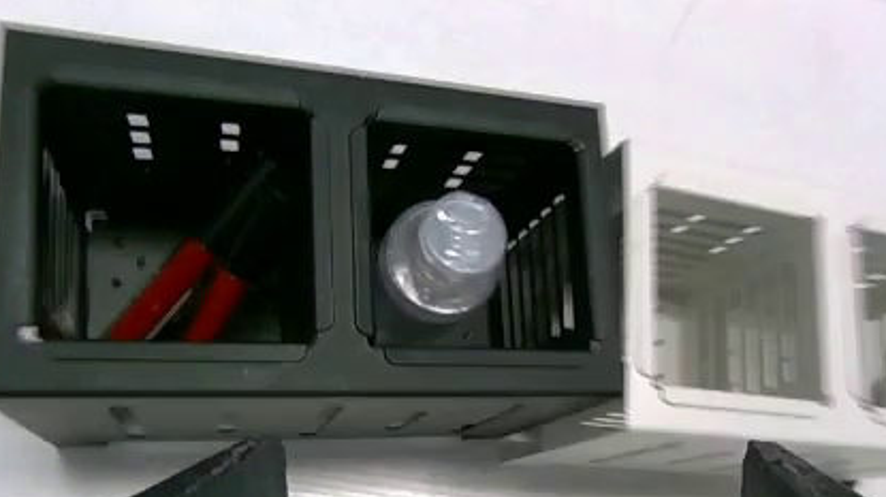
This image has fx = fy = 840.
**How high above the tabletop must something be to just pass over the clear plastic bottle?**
Its top is 0.142 m up.

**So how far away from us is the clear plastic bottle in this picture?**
The depth is 0.257 m.

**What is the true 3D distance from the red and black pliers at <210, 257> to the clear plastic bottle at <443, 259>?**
Roughly 0.089 m in a straight line.

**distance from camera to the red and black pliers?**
The camera is 0.287 m from the red and black pliers.

